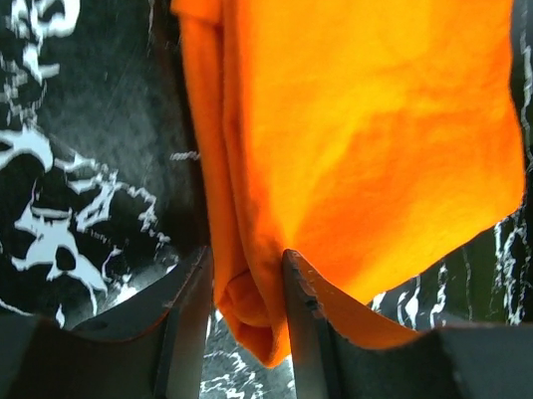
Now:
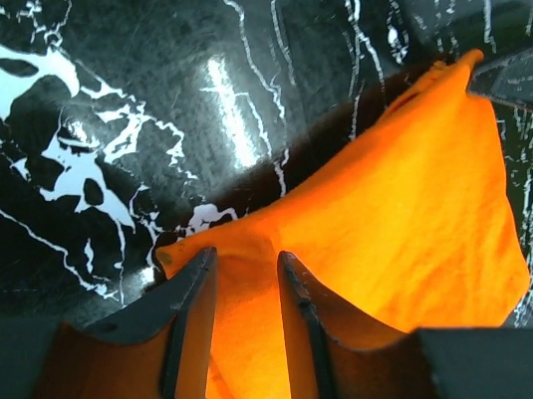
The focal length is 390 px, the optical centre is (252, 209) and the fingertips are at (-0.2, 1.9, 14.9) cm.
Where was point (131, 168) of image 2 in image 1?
[103, 233]
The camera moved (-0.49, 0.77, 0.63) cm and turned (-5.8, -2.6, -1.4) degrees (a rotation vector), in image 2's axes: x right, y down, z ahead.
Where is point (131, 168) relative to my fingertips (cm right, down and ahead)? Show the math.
Match in image 1: (103, 233)
Lens distortion: small
With the camera's turn undone = (103, 233) rotated by (5.8, 2.6, 1.4) degrees = (123, 190)
Disparity in y = 190 - 168 = 22 px
Pixels from centre = 190 - 209 = -19 px
Depth = (focal length * move down - pixels from centre * move ahead) / disparity = (390 * 0.77 - (-19) * 0.63) / 22 = (300.3 - (-11.97)) / 22 = 312.27 / 22 = 14.2 cm
Right of the camera = (x - centre x) * depth / focal length = (131 - 252) * 14.2 / 390 = -4.4 cm
Down from the camera = (y - centre y) * depth / focal length = (168 - 209) * 14.2 / 390 = -1.5 cm
Offset = (right, down, depth) - fingertips = (-4.4, -1.5, 14.2) - (-0.2, 1.9, 14.9) = (-4.2, -3.4, -0.7) cm
If I closed now, would that point be between the fingertips? no
